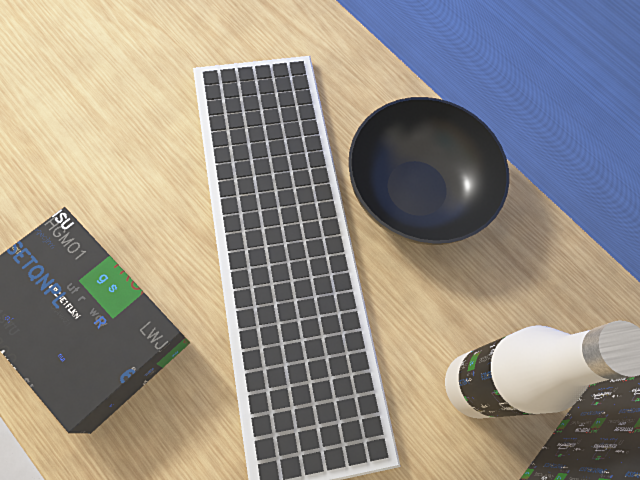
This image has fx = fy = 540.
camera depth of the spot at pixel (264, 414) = 47.2 cm
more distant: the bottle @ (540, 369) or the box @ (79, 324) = the box
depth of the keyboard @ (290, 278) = 51.5 cm
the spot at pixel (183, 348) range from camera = 49.5 cm
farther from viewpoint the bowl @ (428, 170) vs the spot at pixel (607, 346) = the bowl @ (428, 170)
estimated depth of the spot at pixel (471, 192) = 56.2 cm
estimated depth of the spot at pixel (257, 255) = 51.7 cm
